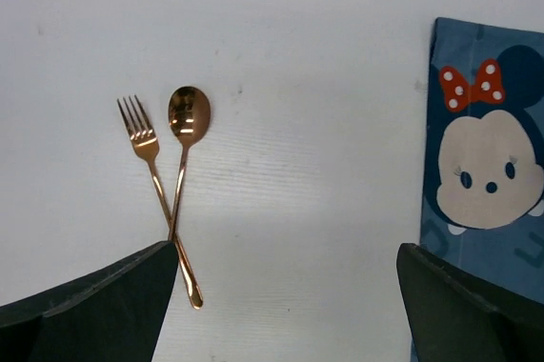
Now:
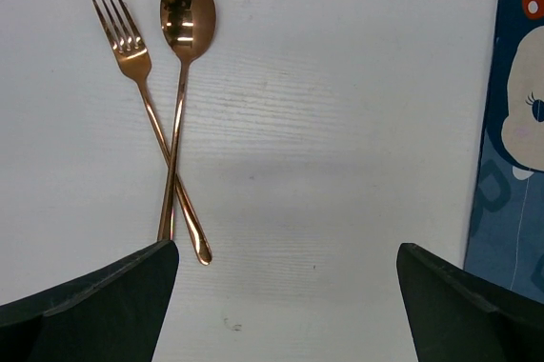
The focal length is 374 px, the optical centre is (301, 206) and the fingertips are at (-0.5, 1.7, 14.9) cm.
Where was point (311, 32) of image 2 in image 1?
[283, 123]
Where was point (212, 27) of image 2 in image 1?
[208, 121]
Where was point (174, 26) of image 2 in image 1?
[179, 122]
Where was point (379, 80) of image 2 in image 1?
[338, 158]
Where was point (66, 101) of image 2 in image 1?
[89, 176]
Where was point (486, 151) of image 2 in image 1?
[426, 213]
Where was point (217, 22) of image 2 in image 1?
[211, 116]
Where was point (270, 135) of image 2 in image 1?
[252, 202]
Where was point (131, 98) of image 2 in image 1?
[142, 173]
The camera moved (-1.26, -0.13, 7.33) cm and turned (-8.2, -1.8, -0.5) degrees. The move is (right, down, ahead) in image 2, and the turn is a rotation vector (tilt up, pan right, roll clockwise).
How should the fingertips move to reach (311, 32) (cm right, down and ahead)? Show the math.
Match in image 1: (283, 123)
Lens distortion: small
With the camera's turn undone = (283, 123) rotated by (8.2, 1.8, 0.5) degrees = (295, 65)
Disparity in y = 65 - 32 = 33 px
Pixels from centre = 65 - 206 = -141 px
Depth = (focal length * move down - pixels from centre * move ahead) / disparity = (374 * (-0.13) - (-141) * 7.33) / 33 = (-48.62 - (-1033.53)) / 33 = 984.91 / 33 = 29.8 cm
Right of the camera = (x - centre x) * depth / focal length = (311 - 301) * 29.8 / 374 = 0.8 cm
Down from the camera = (y - centre y) * depth / focal length = (32 - 206) * 29.8 / 374 = -13.9 cm
From the fingertips = (right, down, depth) - fingertips = (0.8, -13.9, 29.8) - (-0.5, 1.7, 14.9) = (1.3, -15.6, 14.9) cm
Would closing now pinch that exact spot? no
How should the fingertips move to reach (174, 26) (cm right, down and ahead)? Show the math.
Match in image 1: (179, 122)
Lens distortion: small, but the parallax is too slight for a reliable depth
Estimated depth: about 26.0 cm
Right of the camera: about -8.9 cm
Down from the camera: about -12.7 cm
From the fingertips = (right, down, depth) - fingertips = (-8.9, -12.7, 26.0) - (-0.5, 1.7, 14.9) = (-8.4, -14.4, 11.1) cm
Would closing now pinch that exact spot? no
